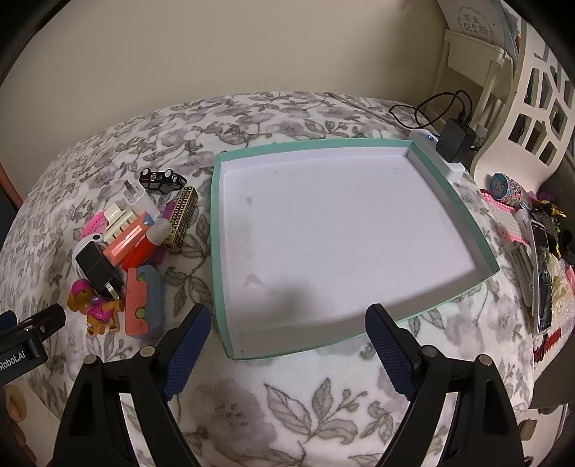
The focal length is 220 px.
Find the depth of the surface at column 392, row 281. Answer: 19 cm
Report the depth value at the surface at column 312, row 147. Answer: 27 cm
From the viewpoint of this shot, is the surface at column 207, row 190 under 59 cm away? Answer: yes
